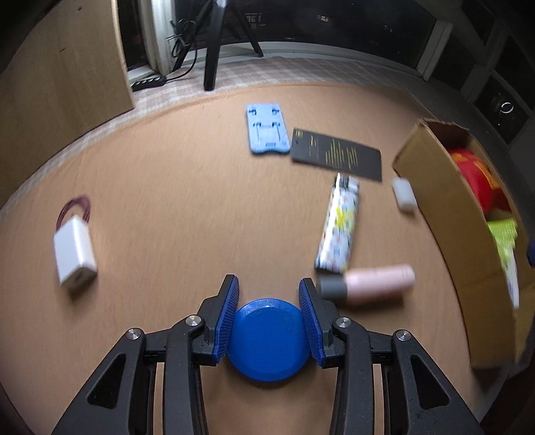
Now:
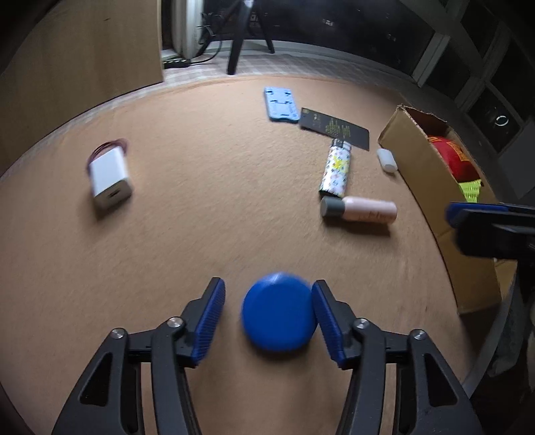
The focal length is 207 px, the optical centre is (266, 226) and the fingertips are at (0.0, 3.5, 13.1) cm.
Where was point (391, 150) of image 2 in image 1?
[409, 179]
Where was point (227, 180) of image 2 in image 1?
[196, 257]
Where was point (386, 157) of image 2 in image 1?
[403, 190]
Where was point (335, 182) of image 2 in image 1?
[336, 250]
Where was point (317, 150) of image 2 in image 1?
[314, 195]
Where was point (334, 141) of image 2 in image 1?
[337, 178]
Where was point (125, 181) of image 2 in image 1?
[84, 267]
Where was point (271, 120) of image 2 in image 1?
[253, 155]
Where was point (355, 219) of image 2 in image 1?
[361, 303]
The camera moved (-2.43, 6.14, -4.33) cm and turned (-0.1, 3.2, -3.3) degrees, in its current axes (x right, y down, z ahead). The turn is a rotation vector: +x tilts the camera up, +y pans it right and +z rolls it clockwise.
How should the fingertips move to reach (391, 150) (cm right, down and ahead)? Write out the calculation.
Match in image 1: (409, 179)
Lens distortion: too large to triangulate
Depth ≈ 23.0 cm
Right of the camera ≈ 17.0 cm
Down from the camera ≈ -10.4 cm
Offset = (right, down, depth) − fingertips = (17.0, -10.4, 23.0) − (0.0, 3.5, 13.1) = (17.0, -13.9, 9.9) cm
Between the fingers? no
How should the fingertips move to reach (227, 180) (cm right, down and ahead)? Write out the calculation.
Match in image 1: (196, 257)
Lens distortion: small
Without the rotation = (196, 257) rotated by (0.1, -3.2, 3.3) degrees = (181, 253)
Disparity in y = 253 − 180 = 73 px
Pixels from centre = 253 − 226 = 27 px
Depth = (focal length × move down − pixels from centre × move ahead) / disparity = (207 × 6.14 − 27 × (-4.33)) / 73 = (1270.98 − (-116.91)) / 73 = 1387.89 / 73 = 19.0 cm
Right of the camera ≈ -3.7 cm
Down from the camera ≈ -4.4 cm
Offset = (right, down, depth) − fingertips = (-3.7, -4.4, 19.0) − (0.0, 3.5, 13.1) = (-3.7, -7.9, 5.9) cm
Between the fingers? no
